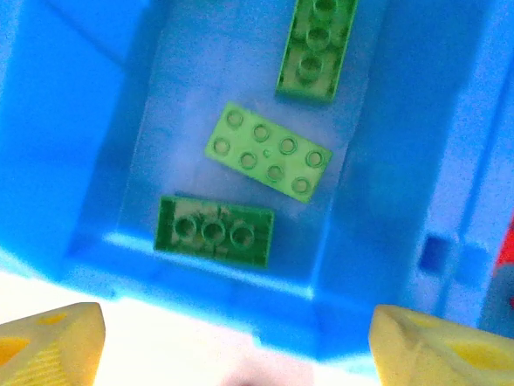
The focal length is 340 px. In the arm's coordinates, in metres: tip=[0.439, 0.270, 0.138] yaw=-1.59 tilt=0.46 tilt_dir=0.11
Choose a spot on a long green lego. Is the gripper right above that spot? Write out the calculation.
Long green lego: at (325, 10)
Where the gripper would land: (248, 258)
Gap right in the picture ~ 0.040 m
Gap up in the picture ~ 0.131 m
Picture right, in the arm's axes = (cos(yaw), sin(yaw)) = (cos(-1.59), sin(-1.59)) = (-0.019, -1.000)
Picture up, in the arm's axes = (-sin(yaw), cos(yaw)) = (1.000, -0.019)
Move = gap right * picture right + gap up * picture up = 0.040 * (-0.019, -1.000) + 0.131 * (1.000, -0.019) = (0.130, -0.042) m
Goal = tip + move = (0.439, 0.270) + (0.130, -0.042) = (0.569, 0.228) m
Length of the move = sqrt(0.130**2 + (-0.042)**2) = 0.137 m
Lined up (within 0.02 m)? 0.137 >= 0.02, so no
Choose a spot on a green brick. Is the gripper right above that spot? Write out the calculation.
Green brick: at (253, 145)
Where the gripper would land: (248, 258)
Gap right in the picture ~ 0.003 m
Gap up in the picture ~ 0.061 m
Picture right, in the arm's axes = (cos(yaw), sin(yaw)) = (cos(-1.59), sin(-1.59)) = (-0.019, -1.000)
Picture up, in the arm's axes = (-sin(yaw), cos(yaw)) = (1.000, -0.019)
Move = gap right * picture right + gap up * picture up = 0.003 * (-0.019, -1.000) + 0.061 * (1.000, -0.019) = (0.061, -0.004) m
Goal = tip + move = (0.439, 0.270) + (0.061, -0.004) = (0.500, 0.266) m
Length of the move = sqrt(0.061**2 + (-0.004)**2) = 0.061 m
Lined up (within 0.02 m)? 0.061 >= 0.02, so no
